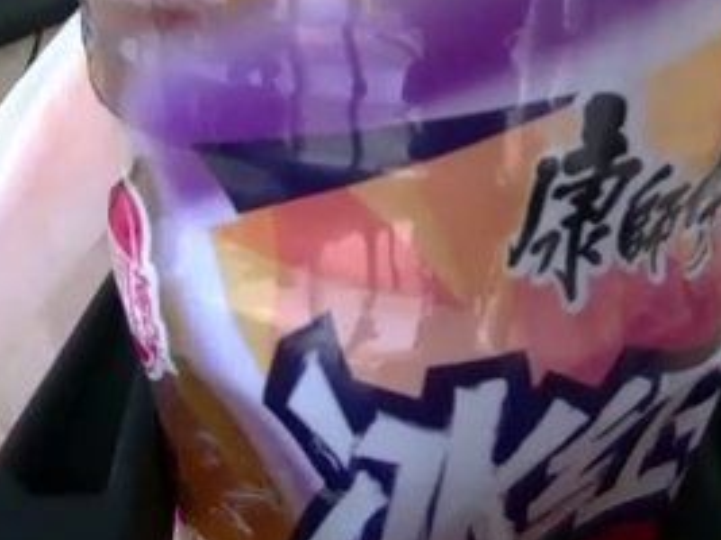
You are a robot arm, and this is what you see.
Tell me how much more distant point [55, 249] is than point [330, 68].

around 137 millimeters

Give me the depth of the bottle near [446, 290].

around 65 millimeters

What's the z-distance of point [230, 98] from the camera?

around 61 millimeters

